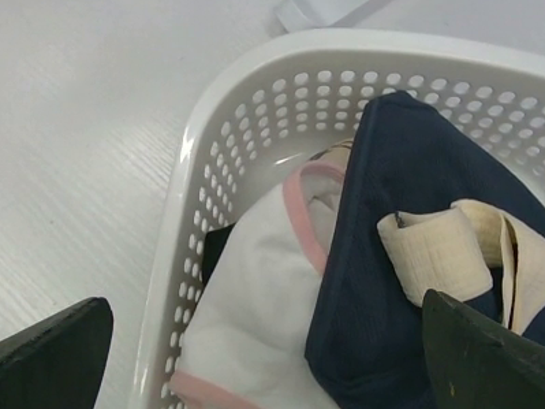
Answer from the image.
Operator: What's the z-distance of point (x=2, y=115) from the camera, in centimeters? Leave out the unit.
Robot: 34
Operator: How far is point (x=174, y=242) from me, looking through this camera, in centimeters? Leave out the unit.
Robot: 24
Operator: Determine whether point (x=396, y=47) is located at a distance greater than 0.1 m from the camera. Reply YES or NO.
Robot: YES
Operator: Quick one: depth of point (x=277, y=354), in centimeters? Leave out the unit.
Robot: 21
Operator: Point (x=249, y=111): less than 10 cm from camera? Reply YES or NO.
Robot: NO
